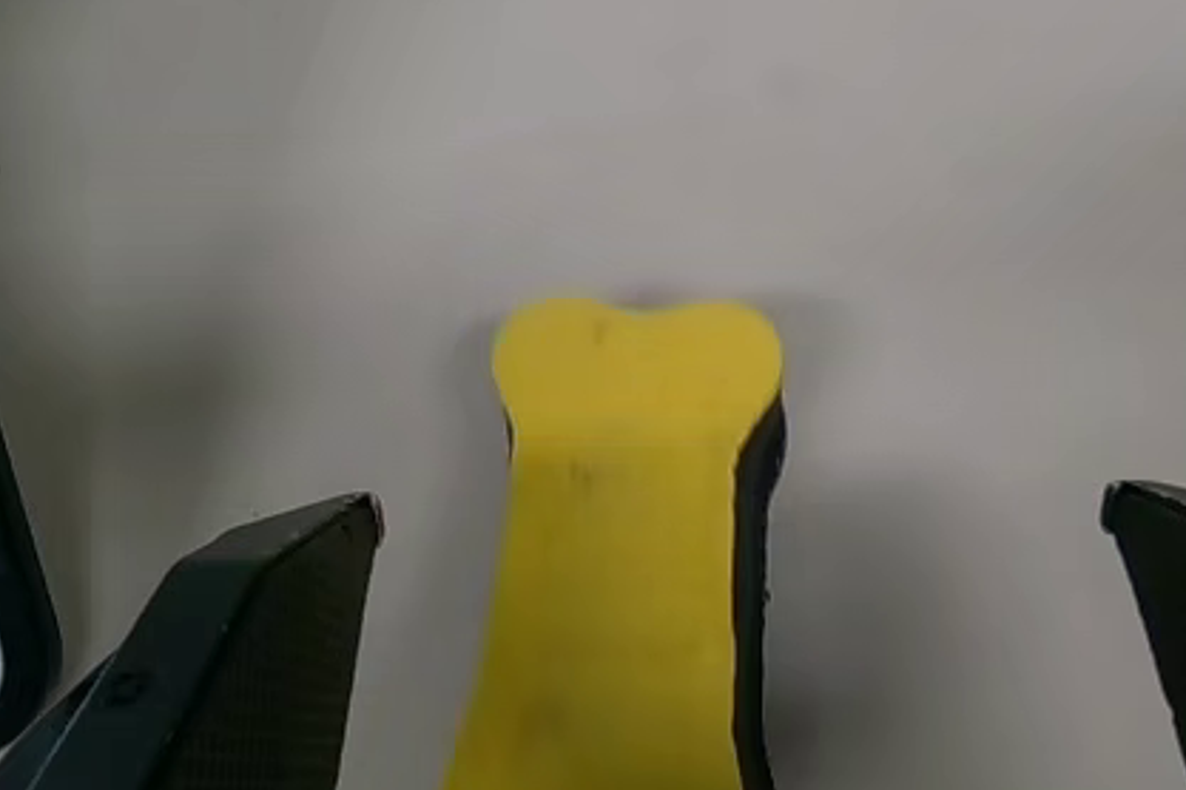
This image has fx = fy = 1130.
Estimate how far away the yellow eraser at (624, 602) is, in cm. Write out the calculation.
Real size ≈ 3.1 cm
Endpoints: (490, 599), (763, 606)
Size in pixels = sqrt((763 - 490)^2 + (606 - 599)^2) = 273 px
Depth = focal length * real size / size in pixels = 1130 * 3.1 / 273 = 12.8 cm
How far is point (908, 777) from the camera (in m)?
0.13
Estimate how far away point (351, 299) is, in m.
0.16
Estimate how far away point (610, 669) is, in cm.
12.2
